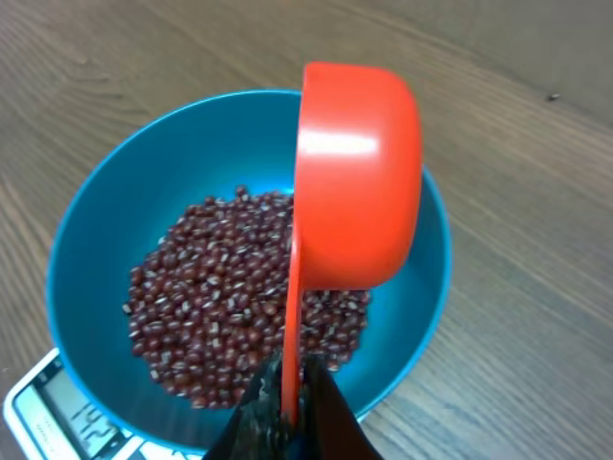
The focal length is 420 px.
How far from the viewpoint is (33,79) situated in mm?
390

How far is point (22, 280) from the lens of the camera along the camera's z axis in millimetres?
285

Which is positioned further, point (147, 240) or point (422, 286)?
point (147, 240)

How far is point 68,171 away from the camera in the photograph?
33.2 centimetres

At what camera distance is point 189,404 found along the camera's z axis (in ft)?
0.611

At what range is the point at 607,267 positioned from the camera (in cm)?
26.9

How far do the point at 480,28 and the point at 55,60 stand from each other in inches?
15.82

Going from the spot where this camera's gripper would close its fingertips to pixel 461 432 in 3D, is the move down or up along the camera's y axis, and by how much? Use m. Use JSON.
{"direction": "down", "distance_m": 0.076}

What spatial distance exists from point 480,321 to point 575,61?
0.220m

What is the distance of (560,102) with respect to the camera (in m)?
0.343

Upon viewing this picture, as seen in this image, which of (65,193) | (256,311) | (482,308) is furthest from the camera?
(65,193)

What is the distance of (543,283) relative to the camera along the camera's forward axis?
0.266m

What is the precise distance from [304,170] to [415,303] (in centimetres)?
11.3

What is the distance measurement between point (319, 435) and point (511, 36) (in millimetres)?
380

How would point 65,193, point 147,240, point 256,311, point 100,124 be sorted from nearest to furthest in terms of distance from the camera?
point 256,311
point 147,240
point 65,193
point 100,124

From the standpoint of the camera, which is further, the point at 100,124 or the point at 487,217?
the point at 100,124

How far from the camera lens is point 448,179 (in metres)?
0.310

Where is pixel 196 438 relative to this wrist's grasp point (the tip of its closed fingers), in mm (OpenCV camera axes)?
(-39, 42, 55)

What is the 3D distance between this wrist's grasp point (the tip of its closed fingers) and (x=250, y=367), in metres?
0.108

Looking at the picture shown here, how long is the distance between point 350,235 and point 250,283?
0.414ft

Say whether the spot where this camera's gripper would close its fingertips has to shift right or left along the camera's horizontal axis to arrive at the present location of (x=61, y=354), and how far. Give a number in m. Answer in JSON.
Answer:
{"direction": "left", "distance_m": 0.090}

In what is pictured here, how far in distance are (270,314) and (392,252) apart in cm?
11.9

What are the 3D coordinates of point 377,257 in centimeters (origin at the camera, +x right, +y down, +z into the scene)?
(1.7, 0.7, 9.9)

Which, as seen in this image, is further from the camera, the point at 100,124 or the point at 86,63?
the point at 86,63

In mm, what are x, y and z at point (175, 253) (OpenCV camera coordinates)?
(-70, 13, 222)

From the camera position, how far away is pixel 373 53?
1.266 ft

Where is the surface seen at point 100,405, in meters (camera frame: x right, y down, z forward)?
(-0.072, 0.061, 0.143)
